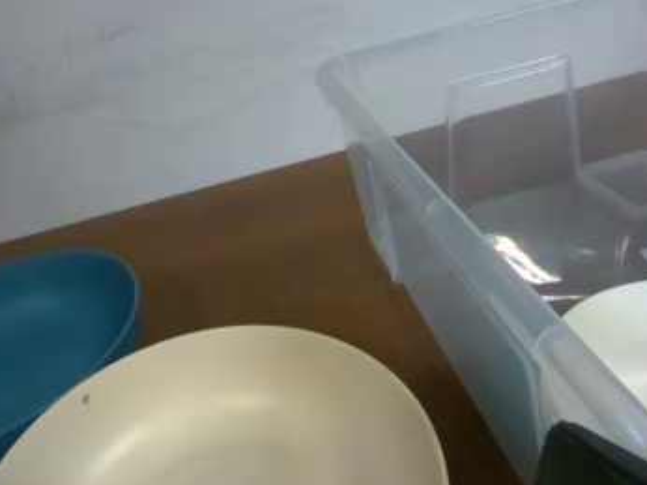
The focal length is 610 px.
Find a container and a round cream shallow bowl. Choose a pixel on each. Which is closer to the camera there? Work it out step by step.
Container: pixel (601, 133), depth ≈ 46.5 cm
Round cream shallow bowl: pixel (236, 461), depth ≈ 31.2 cm
Compare the depths: 31.2 < 46.5
Answer: round cream shallow bowl
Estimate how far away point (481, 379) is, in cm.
28.2
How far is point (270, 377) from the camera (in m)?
0.324
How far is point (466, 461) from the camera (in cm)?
28.7
